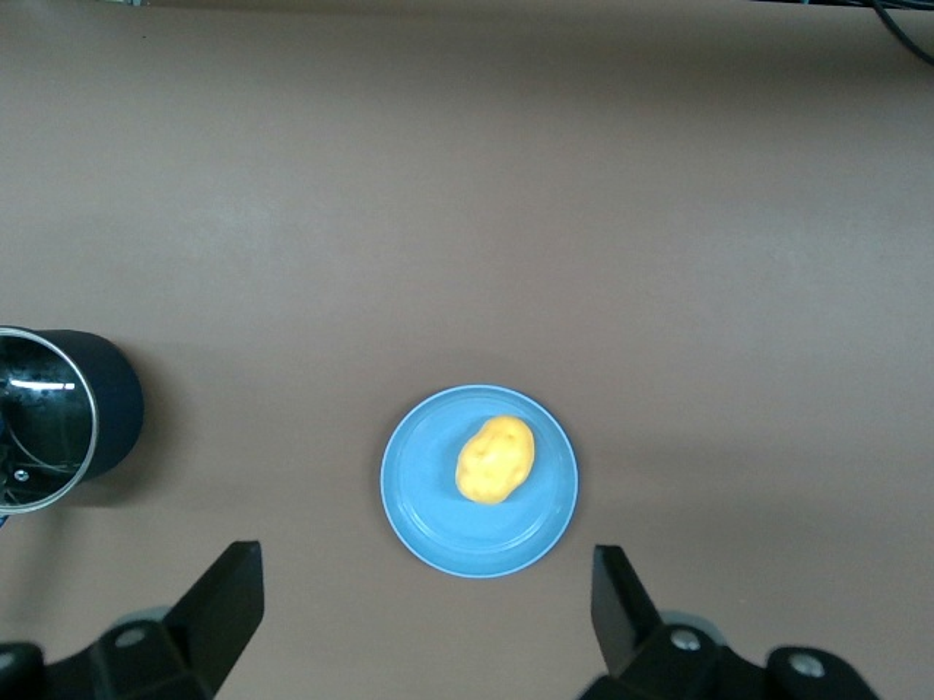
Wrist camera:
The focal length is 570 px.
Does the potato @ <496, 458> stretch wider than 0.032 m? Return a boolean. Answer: true
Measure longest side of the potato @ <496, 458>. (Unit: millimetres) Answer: It comes to about 93 mm.
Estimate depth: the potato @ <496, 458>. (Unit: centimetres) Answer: Roughly 54.1 cm from the viewpoint.
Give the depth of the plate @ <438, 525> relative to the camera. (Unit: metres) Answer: That's 0.590 m.
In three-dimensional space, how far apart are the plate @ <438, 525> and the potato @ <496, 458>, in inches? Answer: About 4.3 in.
